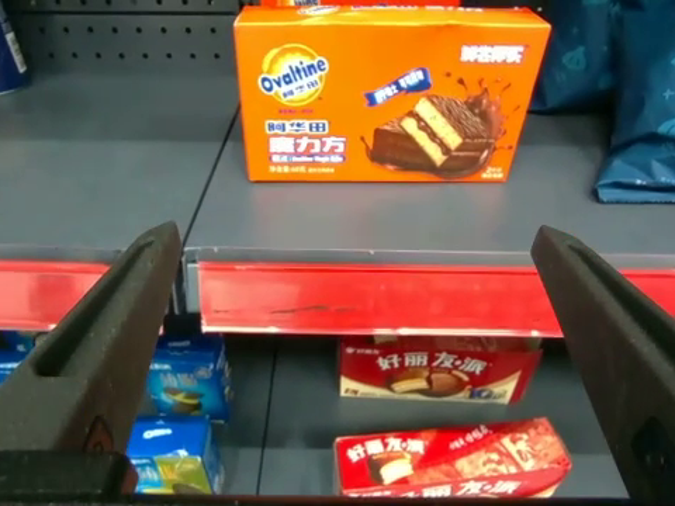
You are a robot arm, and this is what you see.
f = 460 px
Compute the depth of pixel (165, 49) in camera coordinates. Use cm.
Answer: 45.3 centimetres.
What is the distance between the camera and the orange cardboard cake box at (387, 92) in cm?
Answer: 27.8 centimetres.
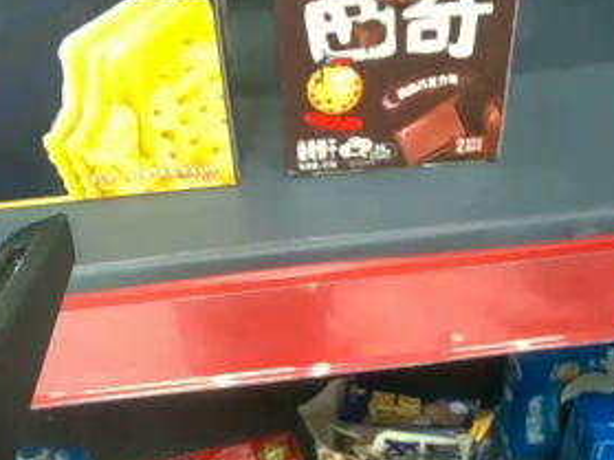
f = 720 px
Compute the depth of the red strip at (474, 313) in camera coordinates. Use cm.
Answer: 27.2 centimetres.
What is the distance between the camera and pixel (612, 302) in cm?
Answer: 27.6 centimetres.
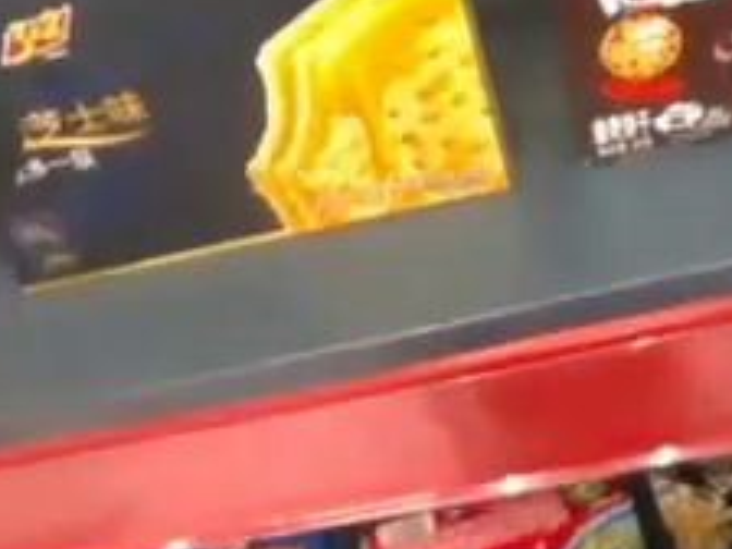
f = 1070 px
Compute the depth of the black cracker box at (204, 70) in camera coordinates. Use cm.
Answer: 28.6 centimetres.
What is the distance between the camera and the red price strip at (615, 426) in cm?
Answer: 28.7 centimetres.
